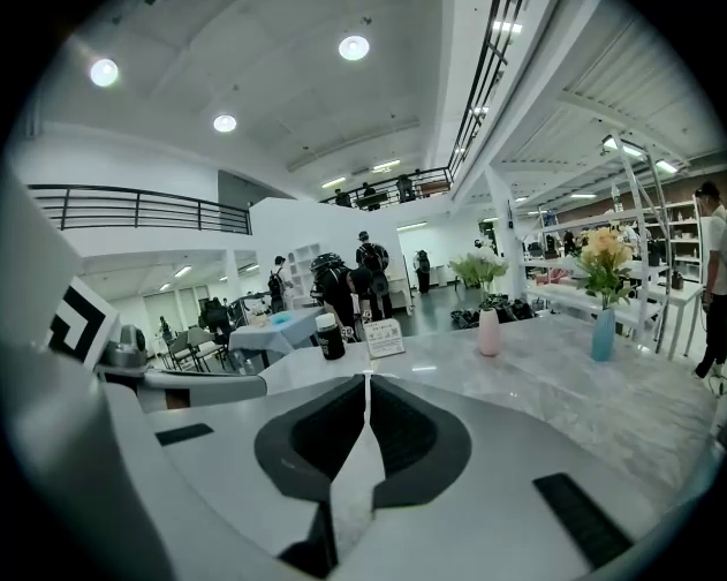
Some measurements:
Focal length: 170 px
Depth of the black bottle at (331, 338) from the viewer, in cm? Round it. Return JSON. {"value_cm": 59}
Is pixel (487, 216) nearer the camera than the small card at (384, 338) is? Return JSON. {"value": false}
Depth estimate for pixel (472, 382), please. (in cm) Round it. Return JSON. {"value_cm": 32}
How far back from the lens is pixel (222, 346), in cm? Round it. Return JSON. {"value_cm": 244}
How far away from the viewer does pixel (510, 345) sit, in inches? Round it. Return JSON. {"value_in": 16}
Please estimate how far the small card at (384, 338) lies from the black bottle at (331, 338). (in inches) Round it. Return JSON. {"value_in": 7}
